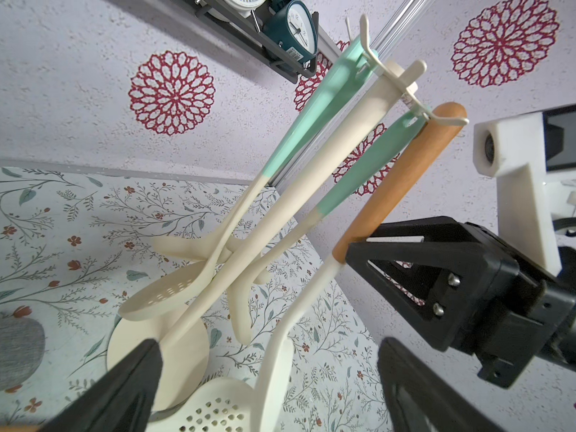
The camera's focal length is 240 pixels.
Prompt: Compute the depth of pixel (535, 222) in camera coordinates. Measure in centimetres.
Response: approximately 15 cm

Prompt: Which sits closer to the camera, pixel (123, 391) or pixel (192, 76), in this frame?
Response: pixel (123, 391)

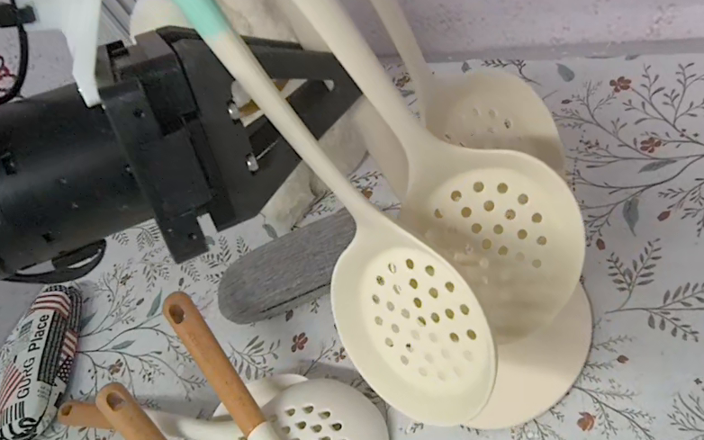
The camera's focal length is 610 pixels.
Prompt: Compute the depth of pixel (92, 400) in camera coordinates. Measure in centimetres.
Response: approximately 62 cm

Prompt: Which sits closer to the camera, pixel (140, 173) or pixel (568, 79), in this frame?
Response: pixel (140, 173)

